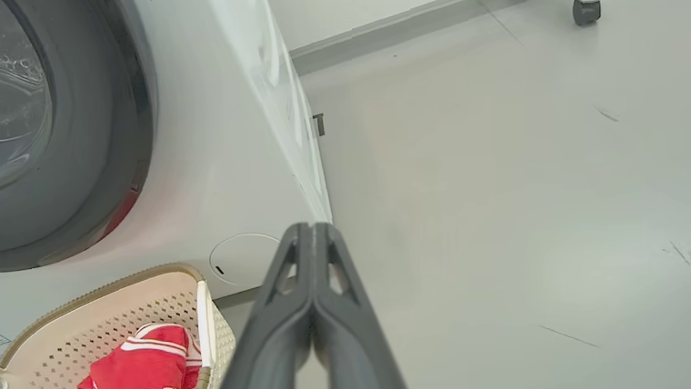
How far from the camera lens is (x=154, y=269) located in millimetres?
535

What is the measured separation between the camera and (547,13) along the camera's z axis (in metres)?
1.029

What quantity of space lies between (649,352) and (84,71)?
59.9 cm

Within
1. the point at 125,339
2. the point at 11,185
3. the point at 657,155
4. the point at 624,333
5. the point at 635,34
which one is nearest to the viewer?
the point at 11,185

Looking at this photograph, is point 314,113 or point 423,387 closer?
point 423,387

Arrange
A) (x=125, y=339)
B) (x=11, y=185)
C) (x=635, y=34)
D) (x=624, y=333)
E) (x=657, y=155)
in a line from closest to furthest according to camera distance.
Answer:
(x=11, y=185) → (x=624, y=333) → (x=125, y=339) → (x=657, y=155) → (x=635, y=34)

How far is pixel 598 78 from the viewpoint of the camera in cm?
82.4

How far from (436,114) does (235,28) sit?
21.10 inches

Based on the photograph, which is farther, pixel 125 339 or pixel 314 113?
pixel 314 113

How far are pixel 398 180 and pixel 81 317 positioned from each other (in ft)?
1.710

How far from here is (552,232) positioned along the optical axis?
2.009 feet

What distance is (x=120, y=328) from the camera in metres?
0.557

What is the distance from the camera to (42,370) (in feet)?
1.683

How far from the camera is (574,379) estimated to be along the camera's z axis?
0.468 m

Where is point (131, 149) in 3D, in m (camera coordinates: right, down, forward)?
(-0.198, -0.043, 0.394)

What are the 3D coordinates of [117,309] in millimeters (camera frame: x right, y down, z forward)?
(-299, 149, 543)

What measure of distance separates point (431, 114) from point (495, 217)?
0.949 ft

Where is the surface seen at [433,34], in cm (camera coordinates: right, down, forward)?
(19.9, -37.4, 110.6)

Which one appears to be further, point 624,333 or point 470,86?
point 470,86

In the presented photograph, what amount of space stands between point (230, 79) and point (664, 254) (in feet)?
1.729

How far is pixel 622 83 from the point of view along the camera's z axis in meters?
0.797

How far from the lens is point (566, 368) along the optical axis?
18.82 inches

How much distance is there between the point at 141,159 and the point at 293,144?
19.0cm
